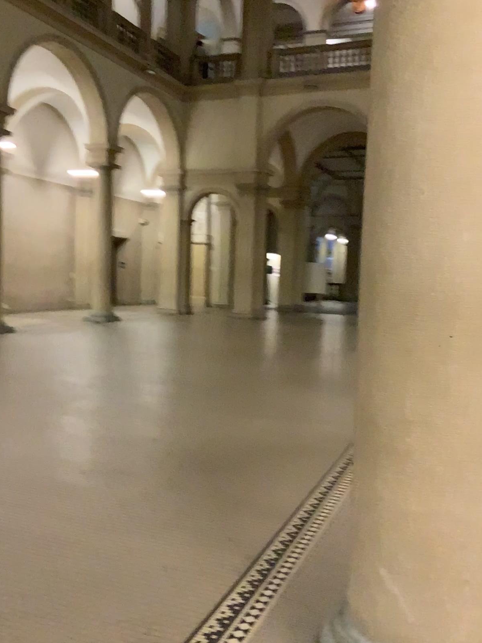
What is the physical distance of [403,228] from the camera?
1.98 m

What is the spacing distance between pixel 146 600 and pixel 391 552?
50.2 inches

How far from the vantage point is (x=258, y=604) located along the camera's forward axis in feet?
9.29

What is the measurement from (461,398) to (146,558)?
1960 mm

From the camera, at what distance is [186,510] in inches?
153

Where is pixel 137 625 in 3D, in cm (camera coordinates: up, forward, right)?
(-123, 263, -42)

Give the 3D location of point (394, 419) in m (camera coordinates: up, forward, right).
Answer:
(-0.31, 2.03, 0.48)

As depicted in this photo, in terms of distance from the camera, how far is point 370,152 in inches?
81.8

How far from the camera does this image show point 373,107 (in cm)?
210

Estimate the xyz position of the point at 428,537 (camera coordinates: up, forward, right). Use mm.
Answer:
(-664, 2002, 575)

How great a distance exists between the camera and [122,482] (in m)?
4.32

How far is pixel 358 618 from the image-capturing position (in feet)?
7.12

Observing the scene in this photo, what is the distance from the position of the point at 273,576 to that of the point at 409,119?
2.18 meters

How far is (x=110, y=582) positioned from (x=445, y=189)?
2.26 m

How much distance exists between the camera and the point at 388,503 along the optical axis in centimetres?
205

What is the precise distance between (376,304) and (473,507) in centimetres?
68

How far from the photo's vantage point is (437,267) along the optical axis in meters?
1.94
